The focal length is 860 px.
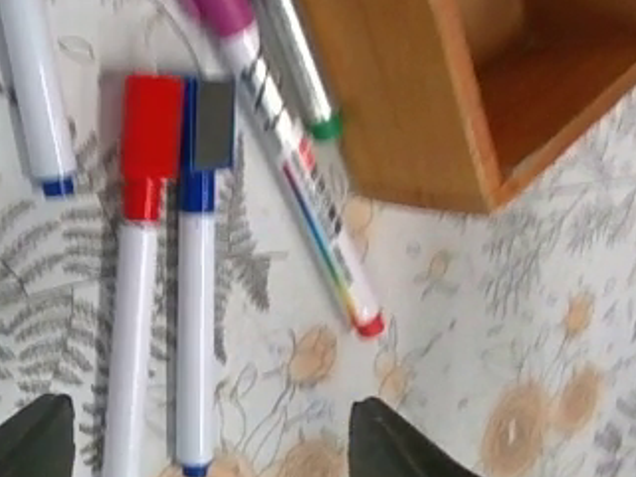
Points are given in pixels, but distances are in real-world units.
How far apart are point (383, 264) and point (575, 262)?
0.107 meters

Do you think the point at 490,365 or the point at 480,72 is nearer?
the point at 480,72

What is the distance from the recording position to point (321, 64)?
22.8 cm

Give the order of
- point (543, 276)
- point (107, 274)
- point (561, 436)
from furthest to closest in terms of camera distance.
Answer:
point (561, 436), point (543, 276), point (107, 274)

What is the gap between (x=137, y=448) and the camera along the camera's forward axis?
0.213 metres

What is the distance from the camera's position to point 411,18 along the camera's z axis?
0.202m

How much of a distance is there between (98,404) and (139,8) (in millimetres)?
97

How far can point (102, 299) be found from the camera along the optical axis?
0.670 ft

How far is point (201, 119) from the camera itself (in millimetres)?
202

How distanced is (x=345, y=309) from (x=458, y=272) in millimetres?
58

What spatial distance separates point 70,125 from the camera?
19.2cm

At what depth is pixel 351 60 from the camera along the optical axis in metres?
0.223

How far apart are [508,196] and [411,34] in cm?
4.8

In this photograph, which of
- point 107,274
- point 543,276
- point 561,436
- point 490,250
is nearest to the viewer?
point 107,274

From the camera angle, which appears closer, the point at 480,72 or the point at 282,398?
the point at 282,398

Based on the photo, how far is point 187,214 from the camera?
20.9 cm

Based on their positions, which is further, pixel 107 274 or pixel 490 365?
pixel 490 365

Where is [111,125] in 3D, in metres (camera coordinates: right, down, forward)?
(-0.049, -0.027, 0.200)

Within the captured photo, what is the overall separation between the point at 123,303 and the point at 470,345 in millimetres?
143

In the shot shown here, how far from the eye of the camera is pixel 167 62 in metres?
0.207

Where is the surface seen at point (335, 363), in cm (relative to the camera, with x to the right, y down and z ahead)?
(0.5, 3.8, 26.1)

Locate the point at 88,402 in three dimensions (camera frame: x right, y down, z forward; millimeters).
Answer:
(-57, 41, 205)

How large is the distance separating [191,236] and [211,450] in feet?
0.191
